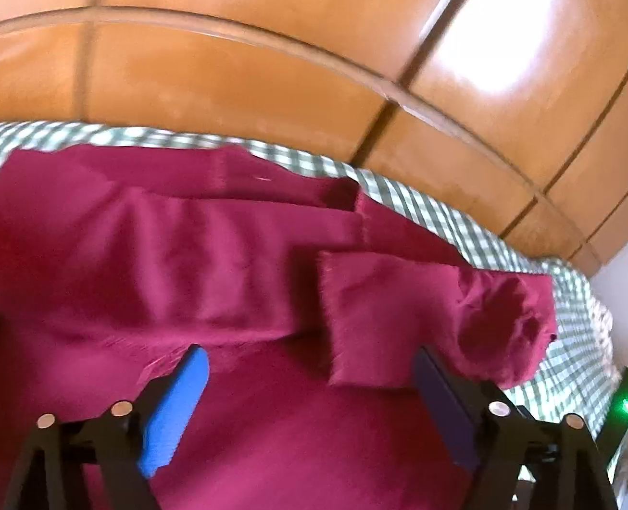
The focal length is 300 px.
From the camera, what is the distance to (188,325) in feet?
0.484

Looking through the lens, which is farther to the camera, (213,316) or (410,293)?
(410,293)

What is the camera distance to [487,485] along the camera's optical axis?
0.040 m

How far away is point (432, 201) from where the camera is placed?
1.376ft

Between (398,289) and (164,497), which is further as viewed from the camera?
(398,289)

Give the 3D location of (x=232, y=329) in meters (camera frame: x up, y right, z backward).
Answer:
(-0.043, -0.047, -0.162)

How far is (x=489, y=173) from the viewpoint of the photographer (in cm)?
43.3

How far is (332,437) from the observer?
142 mm

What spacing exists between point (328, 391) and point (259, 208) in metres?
0.138

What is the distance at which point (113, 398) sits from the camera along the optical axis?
111 mm

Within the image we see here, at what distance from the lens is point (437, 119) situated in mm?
359

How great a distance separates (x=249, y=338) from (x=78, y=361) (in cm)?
10.1

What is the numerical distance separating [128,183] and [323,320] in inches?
7.11

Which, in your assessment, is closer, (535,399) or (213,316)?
(213,316)

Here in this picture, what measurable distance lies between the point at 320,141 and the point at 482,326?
294 mm

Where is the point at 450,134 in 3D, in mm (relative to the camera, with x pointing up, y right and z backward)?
(179, 199, -376)

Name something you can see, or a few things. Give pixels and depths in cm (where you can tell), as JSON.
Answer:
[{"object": "wooden wardrobe doors", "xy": [263, 70], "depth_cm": 29.2}, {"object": "green-checked bed cover", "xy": [566, 335]}]

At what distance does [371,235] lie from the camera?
262 millimetres
